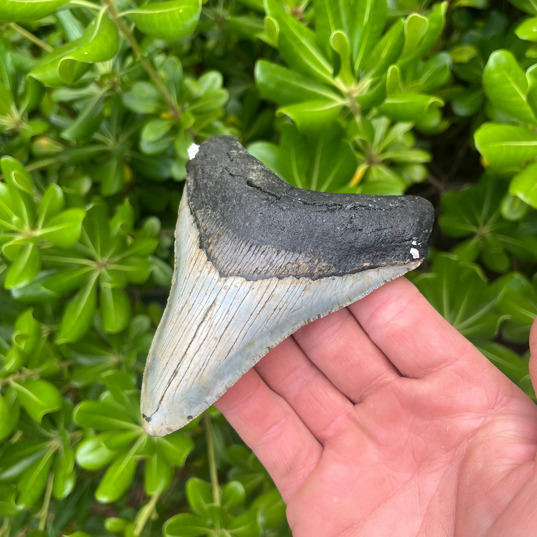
Q1. Report the longest visible dimension of the fossil shark tooth at pixel (261, 271). Use millimeters.
A1. around 118 mm

Q2. Estimate how far from the lens the fossil shark tooth at pixel (261, 271) is. Use millimeters.
A2. around 210 mm

